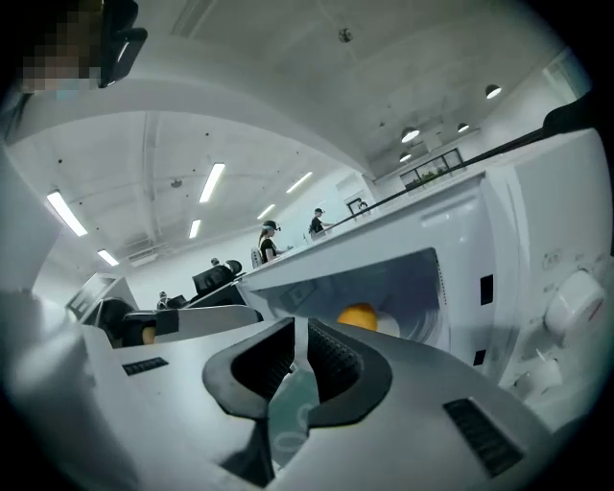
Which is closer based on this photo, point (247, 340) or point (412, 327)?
point (247, 340)

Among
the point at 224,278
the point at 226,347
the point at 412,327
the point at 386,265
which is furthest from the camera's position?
the point at 224,278

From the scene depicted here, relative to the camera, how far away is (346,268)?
0.392 ft

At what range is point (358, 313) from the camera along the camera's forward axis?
222 millimetres

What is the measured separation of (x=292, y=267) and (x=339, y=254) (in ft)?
0.20

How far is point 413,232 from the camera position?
8.0 cm

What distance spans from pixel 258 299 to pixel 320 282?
0.23 metres

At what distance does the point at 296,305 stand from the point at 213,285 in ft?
3.19

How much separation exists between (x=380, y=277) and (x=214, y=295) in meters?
0.41

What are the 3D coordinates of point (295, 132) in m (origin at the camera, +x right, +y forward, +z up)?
(-0.123, 1.510, 1.372)

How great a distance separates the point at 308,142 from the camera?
1.81 meters

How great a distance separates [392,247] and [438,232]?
3.2 centimetres

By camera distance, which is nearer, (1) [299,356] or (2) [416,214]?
(2) [416,214]

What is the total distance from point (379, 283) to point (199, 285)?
115.7 cm

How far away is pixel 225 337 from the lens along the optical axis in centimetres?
6.7

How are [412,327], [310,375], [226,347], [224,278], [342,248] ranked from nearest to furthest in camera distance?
[226,347] → [342,248] → [412,327] → [310,375] → [224,278]

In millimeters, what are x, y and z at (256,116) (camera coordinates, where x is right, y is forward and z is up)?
(-454, 1060, 1209)

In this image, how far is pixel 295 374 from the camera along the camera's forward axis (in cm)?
27.3

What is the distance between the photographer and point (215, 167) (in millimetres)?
2243

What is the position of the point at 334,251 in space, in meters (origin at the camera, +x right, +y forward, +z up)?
(0.024, 0.120, -0.005)

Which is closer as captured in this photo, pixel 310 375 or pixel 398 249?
pixel 398 249

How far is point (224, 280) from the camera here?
3.749ft

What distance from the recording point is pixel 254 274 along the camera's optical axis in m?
0.21
